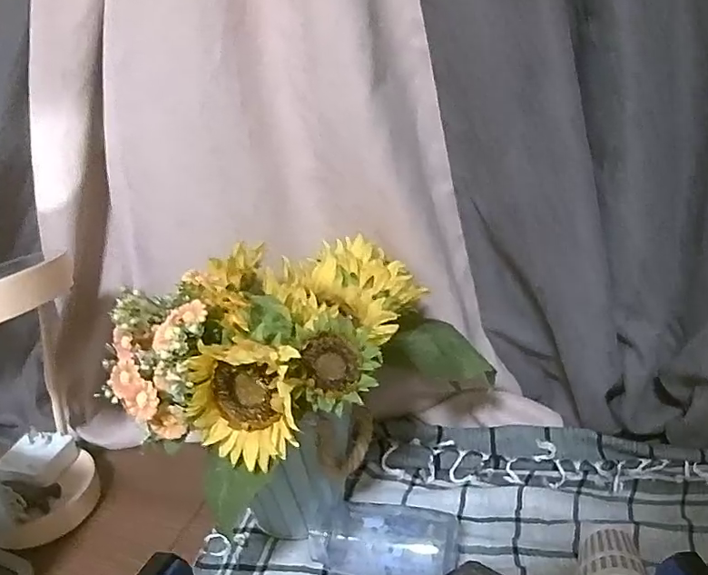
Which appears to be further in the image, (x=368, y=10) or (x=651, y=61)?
(x=368, y=10)

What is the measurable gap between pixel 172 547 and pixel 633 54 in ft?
2.122

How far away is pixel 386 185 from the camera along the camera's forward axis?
1.757ft

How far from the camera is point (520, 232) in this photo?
53.3 centimetres

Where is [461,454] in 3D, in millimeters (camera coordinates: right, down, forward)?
(118, 183, 588)

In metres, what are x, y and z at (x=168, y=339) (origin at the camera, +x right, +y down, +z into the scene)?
(-0.136, 0.034, 0.394)

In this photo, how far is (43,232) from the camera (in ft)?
2.103

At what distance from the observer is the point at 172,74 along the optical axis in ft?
1.751

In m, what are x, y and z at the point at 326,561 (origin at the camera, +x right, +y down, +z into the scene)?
(-0.030, 0.248, 0.467)

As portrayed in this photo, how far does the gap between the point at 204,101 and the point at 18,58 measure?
12.90 inches

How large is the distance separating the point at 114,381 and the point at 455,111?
41.3 cm

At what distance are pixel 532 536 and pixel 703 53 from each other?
0.510 metres

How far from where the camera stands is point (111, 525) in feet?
1.781

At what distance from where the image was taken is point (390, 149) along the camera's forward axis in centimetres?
52.6

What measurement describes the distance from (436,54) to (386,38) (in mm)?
57

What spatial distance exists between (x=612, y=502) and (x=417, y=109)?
1.539ft

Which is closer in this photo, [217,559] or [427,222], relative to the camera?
[217,559]

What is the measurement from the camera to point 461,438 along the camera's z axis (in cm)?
60.8

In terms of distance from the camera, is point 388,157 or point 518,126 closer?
point 518,126

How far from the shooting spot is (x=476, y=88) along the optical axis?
1.689 ft

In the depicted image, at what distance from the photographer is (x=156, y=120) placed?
549mm
